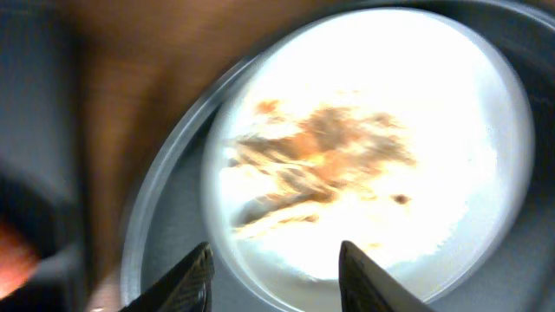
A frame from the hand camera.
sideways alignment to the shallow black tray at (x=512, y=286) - Right by 18.8 cm
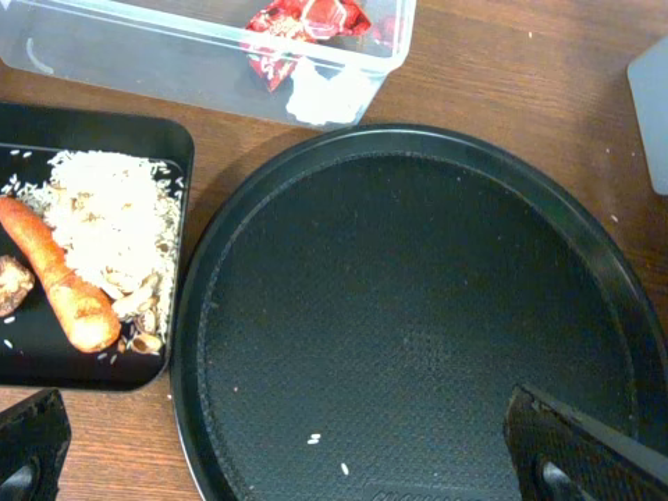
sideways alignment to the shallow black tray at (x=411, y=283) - Right by 9.2 cm
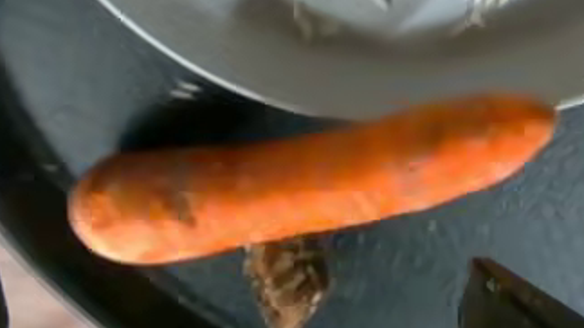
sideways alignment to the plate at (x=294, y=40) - Right by 1.6 cm
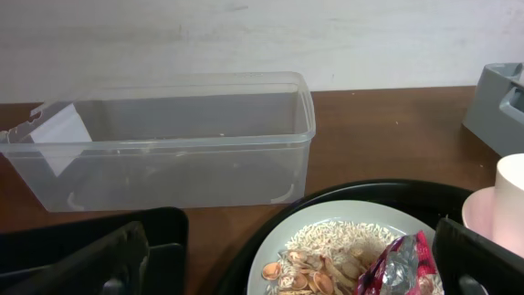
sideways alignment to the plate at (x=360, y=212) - Right by 7.1 cm
